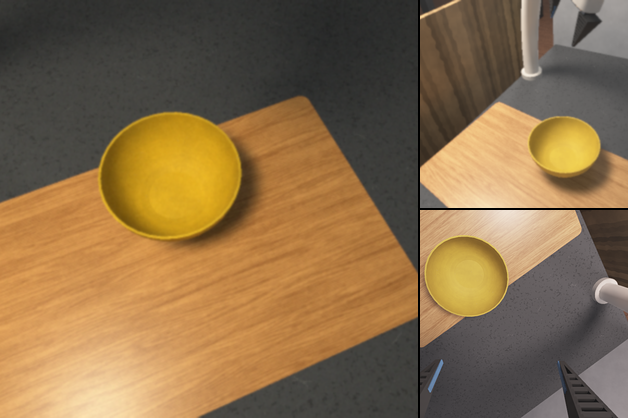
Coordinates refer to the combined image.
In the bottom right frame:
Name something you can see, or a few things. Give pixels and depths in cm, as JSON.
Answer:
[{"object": "bowl", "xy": [466, 275], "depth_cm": 44.8}]

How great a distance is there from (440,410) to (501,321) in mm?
431

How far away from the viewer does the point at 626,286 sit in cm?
82.5

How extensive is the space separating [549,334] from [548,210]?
39.6 cm

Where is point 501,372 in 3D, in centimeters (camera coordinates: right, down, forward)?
(-8.6, 22.2, 62.2)

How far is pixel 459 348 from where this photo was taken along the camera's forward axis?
0.53 metres

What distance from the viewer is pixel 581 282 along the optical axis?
56.5 centimetres

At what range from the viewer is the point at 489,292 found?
46.5cm

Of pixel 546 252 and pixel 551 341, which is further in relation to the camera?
pixel 551 341

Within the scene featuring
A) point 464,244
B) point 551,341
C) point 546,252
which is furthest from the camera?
point 551,341

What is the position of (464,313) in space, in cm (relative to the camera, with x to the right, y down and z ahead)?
(-15.5, -0.1, 42.2)

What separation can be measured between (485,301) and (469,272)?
0.298ft

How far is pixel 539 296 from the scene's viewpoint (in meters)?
0.54

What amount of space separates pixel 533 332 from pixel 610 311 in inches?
12.31

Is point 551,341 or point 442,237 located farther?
point 551,341

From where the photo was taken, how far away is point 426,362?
0.52 m

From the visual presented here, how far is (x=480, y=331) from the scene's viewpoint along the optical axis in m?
0.53

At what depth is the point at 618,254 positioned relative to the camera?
72.0cm
